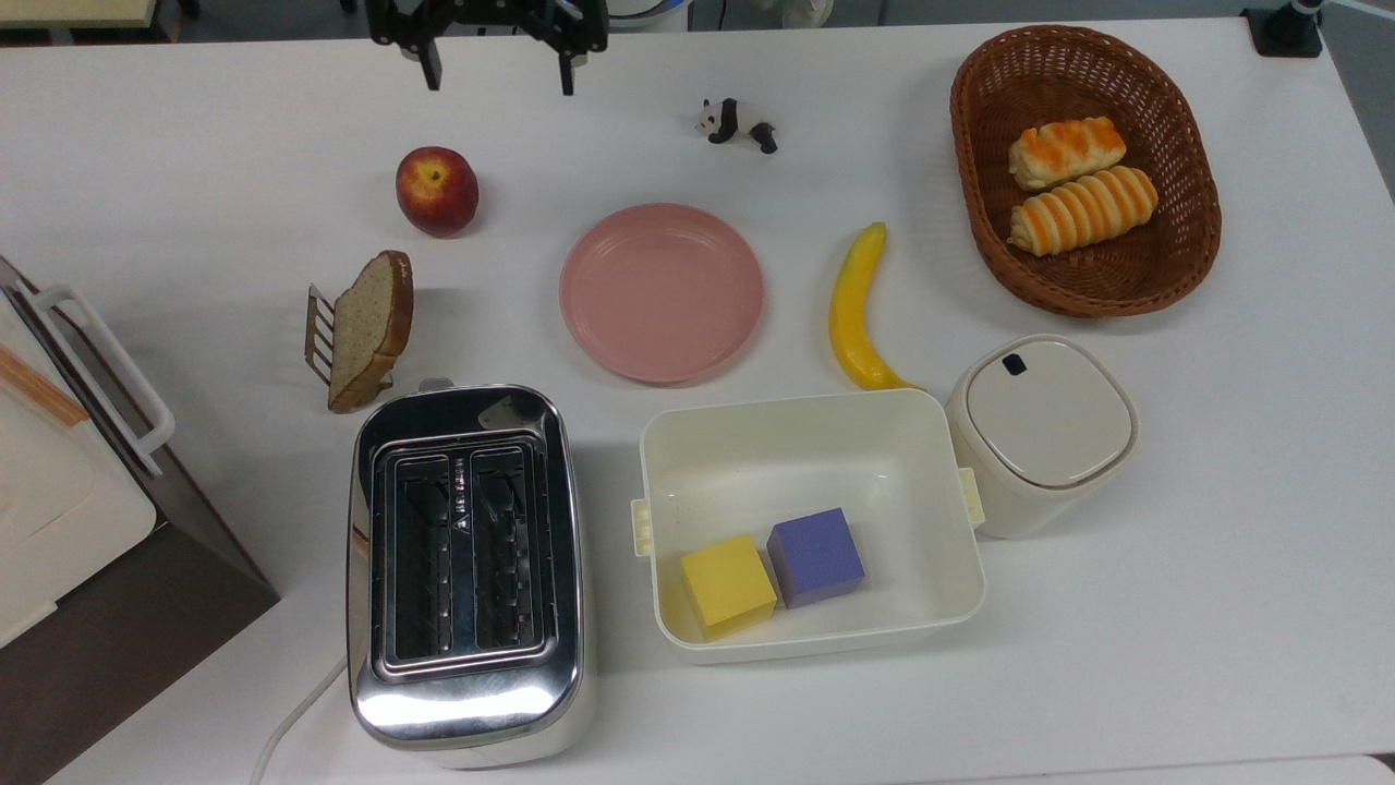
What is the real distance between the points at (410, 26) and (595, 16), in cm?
12.5
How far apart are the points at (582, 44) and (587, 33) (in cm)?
1.7
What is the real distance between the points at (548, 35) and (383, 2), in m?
0.102
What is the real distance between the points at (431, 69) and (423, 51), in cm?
1.6
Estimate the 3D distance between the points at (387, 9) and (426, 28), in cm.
2.5
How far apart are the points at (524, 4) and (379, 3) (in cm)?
9.0
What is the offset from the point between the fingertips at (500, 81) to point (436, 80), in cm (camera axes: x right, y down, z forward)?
-4.3, 0.2, -0.9
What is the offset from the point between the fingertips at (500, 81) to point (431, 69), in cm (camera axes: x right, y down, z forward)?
-4.2, -0.1, -2.3
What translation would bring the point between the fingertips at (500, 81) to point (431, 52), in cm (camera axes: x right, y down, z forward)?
-4.2, -1.1, -2.5
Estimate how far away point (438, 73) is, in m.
0.676
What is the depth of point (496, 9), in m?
0.596
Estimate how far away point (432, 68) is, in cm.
65.8
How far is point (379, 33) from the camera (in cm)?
62.5
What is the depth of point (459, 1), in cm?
59.2
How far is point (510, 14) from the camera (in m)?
0.602
